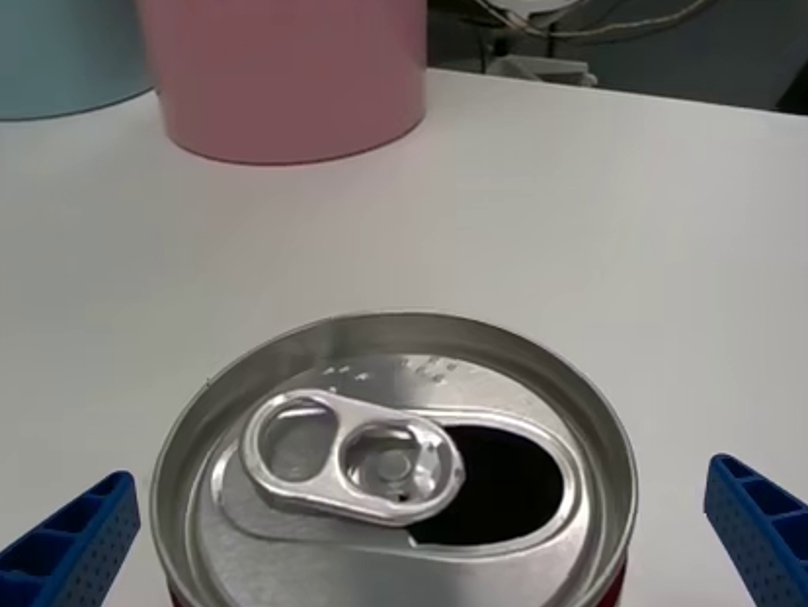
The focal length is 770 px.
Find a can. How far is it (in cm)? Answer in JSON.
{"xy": [401, 578], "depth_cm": 7.3}
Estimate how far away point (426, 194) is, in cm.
35.5
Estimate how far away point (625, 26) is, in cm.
351.1
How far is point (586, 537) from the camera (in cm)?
7.7
